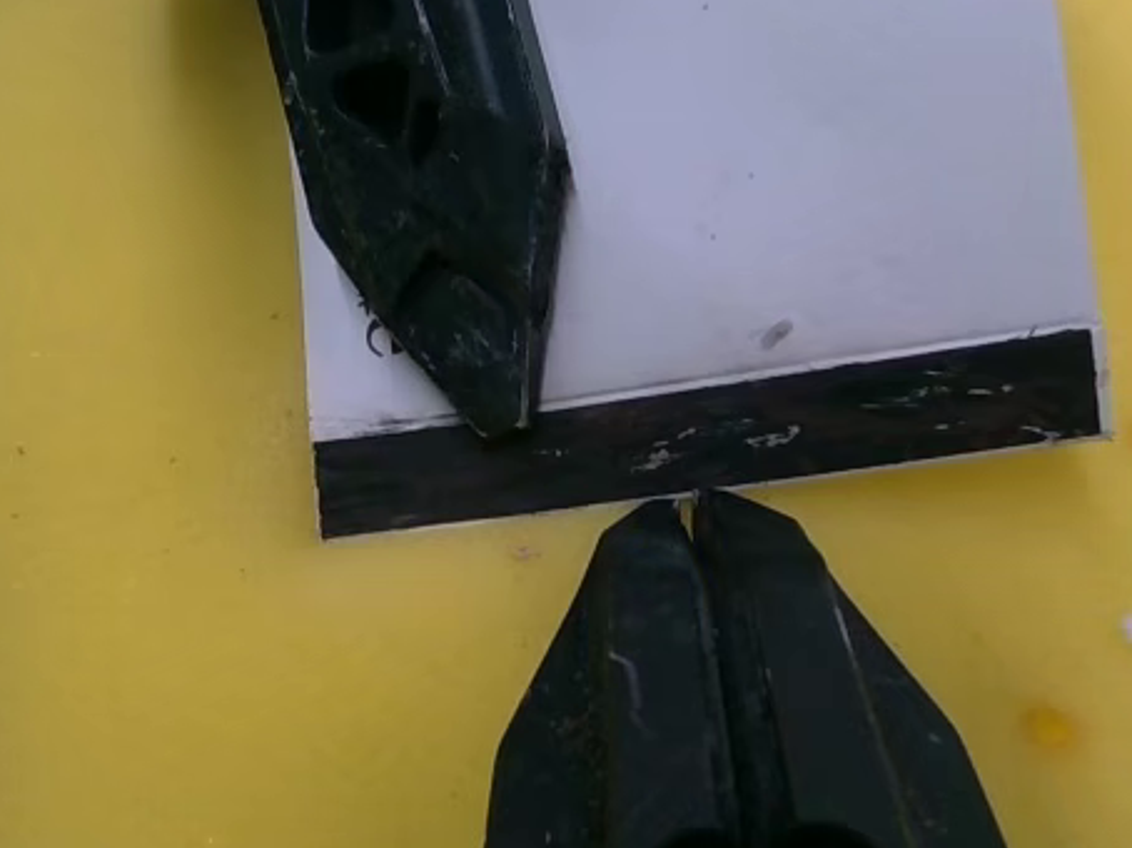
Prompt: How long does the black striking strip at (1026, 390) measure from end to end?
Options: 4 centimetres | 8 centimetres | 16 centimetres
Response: 8 centimetres

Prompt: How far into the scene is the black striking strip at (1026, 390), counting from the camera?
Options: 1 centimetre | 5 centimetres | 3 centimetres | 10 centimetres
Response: 10 centimetres

